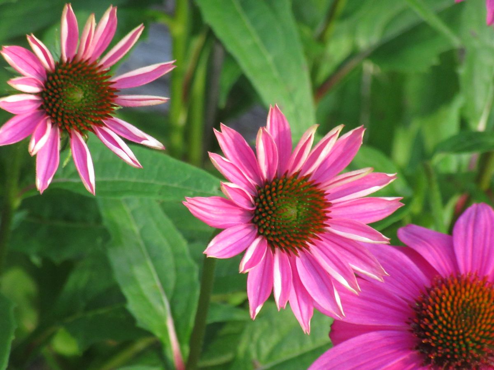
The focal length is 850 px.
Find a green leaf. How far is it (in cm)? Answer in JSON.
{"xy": [139, 179], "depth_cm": 33.8}
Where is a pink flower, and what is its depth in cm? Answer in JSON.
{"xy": [296, 216], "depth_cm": 31.3}
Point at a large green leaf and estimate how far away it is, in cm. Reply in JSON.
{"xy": [152, 268], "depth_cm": 36.9}
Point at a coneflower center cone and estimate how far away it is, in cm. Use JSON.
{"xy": [290, 212], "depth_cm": 31.1}
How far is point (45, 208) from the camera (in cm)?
44.1
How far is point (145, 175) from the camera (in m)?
0.339
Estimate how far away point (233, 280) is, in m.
0.394
